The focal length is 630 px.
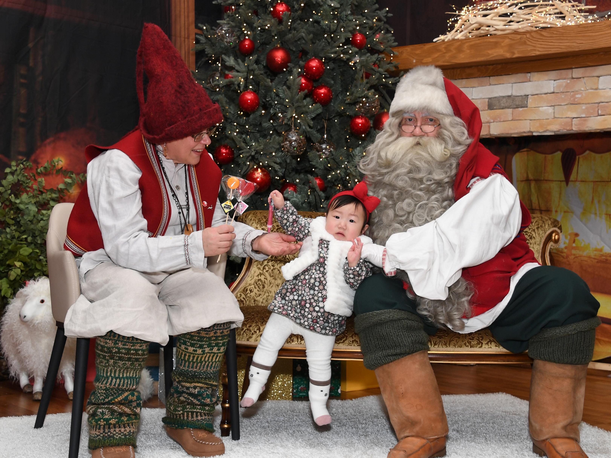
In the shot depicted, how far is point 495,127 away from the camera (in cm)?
447

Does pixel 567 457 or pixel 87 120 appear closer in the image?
pixel 567 457

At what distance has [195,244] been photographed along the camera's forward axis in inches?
89.2

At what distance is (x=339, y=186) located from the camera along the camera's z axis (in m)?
3.95

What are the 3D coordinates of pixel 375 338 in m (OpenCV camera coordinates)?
(0.26, 0.41, 2.35)

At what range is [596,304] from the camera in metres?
2.34

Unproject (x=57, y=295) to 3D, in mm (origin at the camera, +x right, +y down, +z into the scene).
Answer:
(-977, 264, 2471)

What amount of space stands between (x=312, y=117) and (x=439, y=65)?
1164 mm

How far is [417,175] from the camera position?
2.56 m

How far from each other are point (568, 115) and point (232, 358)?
2918mm

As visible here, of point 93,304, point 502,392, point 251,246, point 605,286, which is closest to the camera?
point 93,304

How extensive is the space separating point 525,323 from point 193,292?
1.28 meters

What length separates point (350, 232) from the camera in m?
2.69

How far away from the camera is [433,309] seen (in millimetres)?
2438

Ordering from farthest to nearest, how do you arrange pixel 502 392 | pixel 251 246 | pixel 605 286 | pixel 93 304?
pixel 605 286 > pixel 502 392 > pixel 251 246 > pixel 93 304

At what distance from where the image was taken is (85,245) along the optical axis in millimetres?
2446

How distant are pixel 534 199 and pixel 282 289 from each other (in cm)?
282

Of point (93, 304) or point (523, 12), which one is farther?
point (523, 12)

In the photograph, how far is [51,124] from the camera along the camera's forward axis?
13.6 ft

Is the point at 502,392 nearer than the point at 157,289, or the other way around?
the point at 157,289

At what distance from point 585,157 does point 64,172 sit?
364cm

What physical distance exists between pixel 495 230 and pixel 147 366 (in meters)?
2.57

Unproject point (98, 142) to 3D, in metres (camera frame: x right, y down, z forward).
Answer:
(-1.43, -0.60, 4.34)
